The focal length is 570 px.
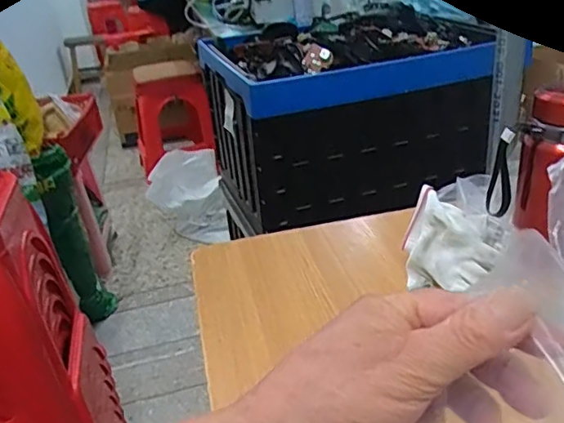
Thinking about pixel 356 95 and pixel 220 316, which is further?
pixel 356 95

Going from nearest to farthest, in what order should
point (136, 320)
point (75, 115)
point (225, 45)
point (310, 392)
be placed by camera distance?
1. point (310, 392)
2. point (225, 45)
3. point (136, 320)
4. point (75, 115)

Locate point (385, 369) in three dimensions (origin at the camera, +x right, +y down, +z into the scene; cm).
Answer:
(4.3, 6.6, 23.7)

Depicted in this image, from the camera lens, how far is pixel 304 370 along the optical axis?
243 mm

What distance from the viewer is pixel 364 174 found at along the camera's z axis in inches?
53.42

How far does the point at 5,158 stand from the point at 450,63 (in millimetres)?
1233

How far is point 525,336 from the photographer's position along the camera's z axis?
0.24 meters

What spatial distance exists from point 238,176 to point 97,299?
88.8cm

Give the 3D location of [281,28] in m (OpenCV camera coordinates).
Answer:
(-0.001, -0.521, 1.607)

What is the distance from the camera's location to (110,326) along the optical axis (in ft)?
7.22

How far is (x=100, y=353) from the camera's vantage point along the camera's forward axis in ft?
4.73

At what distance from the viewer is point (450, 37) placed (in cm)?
145.5

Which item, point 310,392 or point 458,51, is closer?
point 310,392

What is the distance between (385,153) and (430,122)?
13.7 centimetres

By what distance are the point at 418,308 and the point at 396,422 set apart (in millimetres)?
54

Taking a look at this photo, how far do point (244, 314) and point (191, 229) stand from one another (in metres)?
2.20

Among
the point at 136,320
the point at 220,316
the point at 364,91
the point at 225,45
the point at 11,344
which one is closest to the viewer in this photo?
the point at 220,316

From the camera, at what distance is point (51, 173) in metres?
2.04

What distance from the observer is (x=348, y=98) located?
1227 millimetres

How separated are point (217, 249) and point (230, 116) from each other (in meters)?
0.76

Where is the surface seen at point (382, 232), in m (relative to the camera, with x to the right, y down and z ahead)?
(0.142, 0.029, 0.798)

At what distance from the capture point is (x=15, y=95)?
1.83 m

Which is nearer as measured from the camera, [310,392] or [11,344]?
[310,392]
